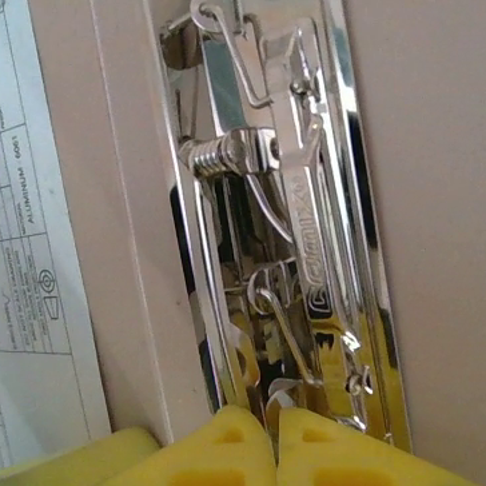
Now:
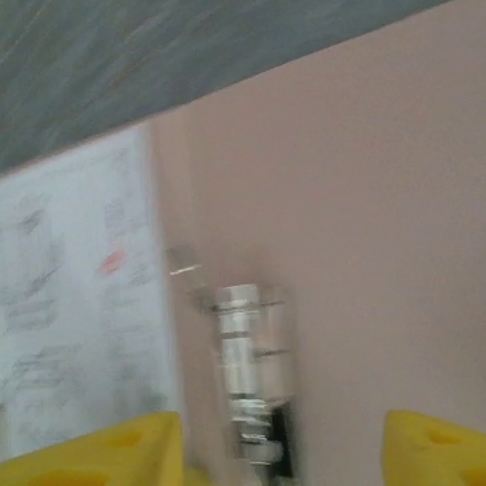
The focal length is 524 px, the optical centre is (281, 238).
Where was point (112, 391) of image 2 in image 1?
[5, 330]
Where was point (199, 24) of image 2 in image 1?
out of view
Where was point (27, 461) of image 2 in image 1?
on the gripper
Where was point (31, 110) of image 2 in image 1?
out of view
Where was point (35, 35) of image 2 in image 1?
out of view
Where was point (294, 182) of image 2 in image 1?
out of view
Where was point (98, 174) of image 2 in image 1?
out of view
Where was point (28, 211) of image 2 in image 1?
out of view
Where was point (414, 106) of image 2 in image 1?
out of view
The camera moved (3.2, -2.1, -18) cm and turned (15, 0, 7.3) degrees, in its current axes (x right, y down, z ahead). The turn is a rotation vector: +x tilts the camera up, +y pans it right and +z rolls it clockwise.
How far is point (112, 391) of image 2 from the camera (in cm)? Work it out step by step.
Same point in image 1: (5, 330)
Lens distortion: small
Without the rotation = (5, 330) rotated by (-15, 0, -7.3) degrees = (3, 521)
Shift in y = 521 − 391 = 130 px
Pixels from centre = 521 − 238 = 283 px
Depth = (focal length × move down − pixels from centre × move ahead) / shift = (524 × (-2.1) − 283 × (-18)) / 130 = (-1100.4 − (-5094)) / 130 = 3993.6 / 130 = 30.7 cm
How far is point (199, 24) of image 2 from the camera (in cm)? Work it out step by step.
Same point in image 1: out of view, so can't triangulate
Estimated depth ≈ 28.1 cm
